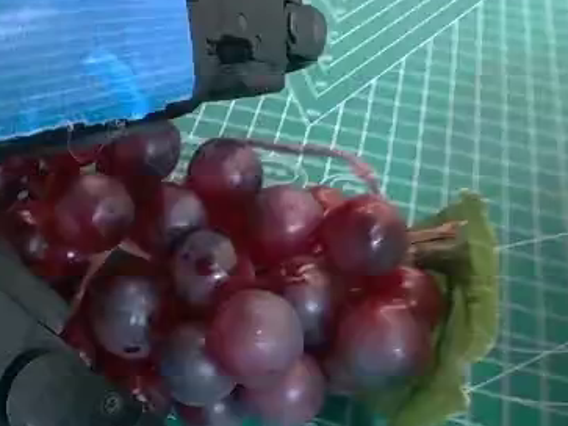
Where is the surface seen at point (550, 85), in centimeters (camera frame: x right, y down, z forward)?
(10.4, -5.0, 25.8)

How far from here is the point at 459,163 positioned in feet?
0.722

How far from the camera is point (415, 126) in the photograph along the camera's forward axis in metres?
0.231

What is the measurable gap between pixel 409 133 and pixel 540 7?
120mm

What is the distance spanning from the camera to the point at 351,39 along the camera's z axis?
0.264 m

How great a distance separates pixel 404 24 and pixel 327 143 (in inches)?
3.54

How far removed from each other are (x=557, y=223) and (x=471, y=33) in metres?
0.108

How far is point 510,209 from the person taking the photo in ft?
0.685

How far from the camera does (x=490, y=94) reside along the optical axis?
0.249 metres

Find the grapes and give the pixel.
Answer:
(238, 281)

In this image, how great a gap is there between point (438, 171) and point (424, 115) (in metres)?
0.030

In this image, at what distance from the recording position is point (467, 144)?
0.227 meters

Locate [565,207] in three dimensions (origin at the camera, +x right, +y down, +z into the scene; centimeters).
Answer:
(9.0, -0.2, 21.1)

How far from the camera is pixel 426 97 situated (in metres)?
0.243

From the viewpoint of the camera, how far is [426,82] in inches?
9.84
